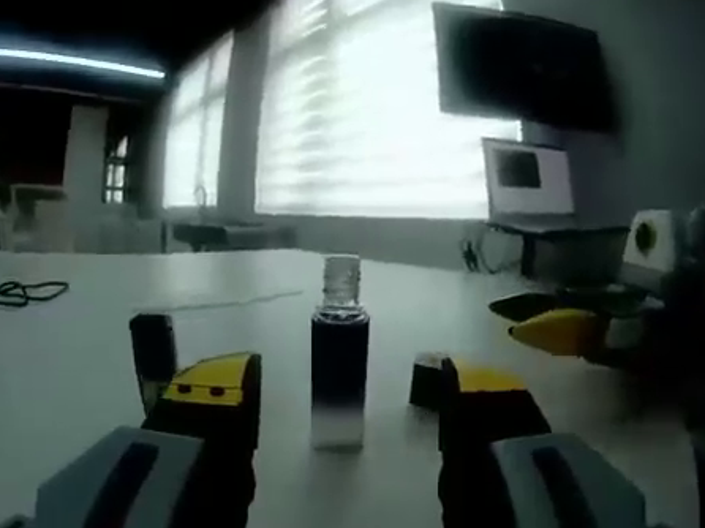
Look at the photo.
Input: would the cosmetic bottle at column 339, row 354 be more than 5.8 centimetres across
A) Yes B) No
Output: B) No
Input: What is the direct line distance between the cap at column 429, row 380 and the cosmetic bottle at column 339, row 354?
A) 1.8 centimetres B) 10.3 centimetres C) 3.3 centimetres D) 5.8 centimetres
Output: B) 10.3 centimetres
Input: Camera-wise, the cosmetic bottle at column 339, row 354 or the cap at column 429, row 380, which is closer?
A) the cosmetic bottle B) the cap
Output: A) the cosmetic bottle
